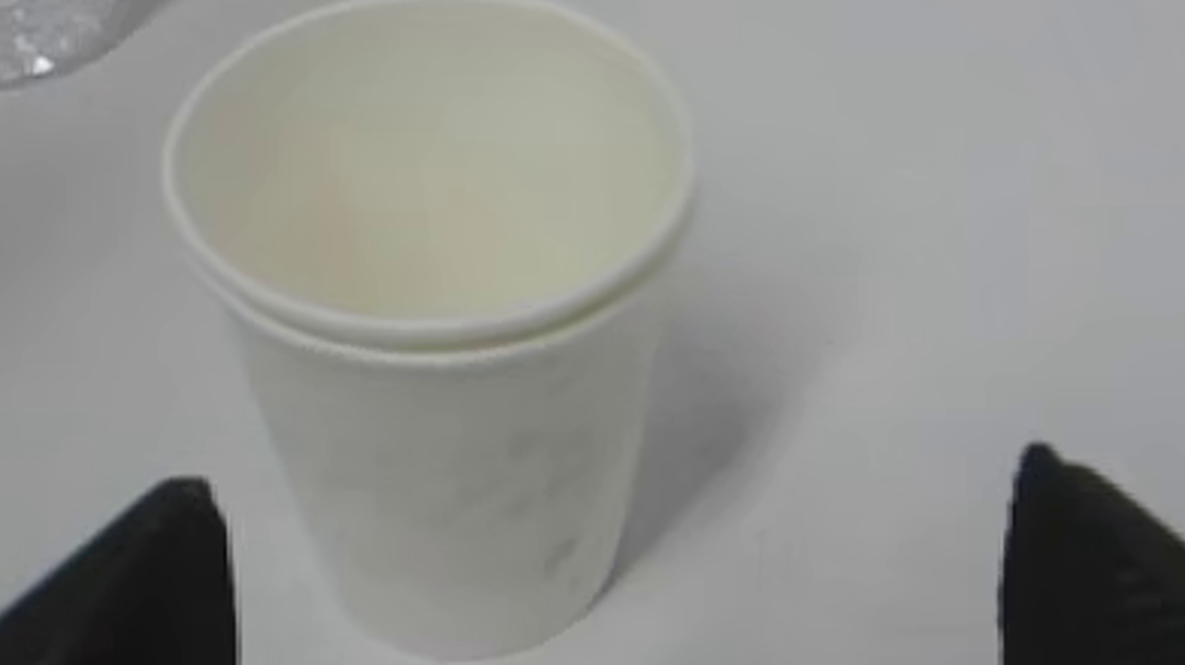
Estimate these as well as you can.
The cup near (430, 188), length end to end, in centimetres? 10.2 cm
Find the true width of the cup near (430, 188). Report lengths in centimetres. 6.6 cm
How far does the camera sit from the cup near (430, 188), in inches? 9.4 in
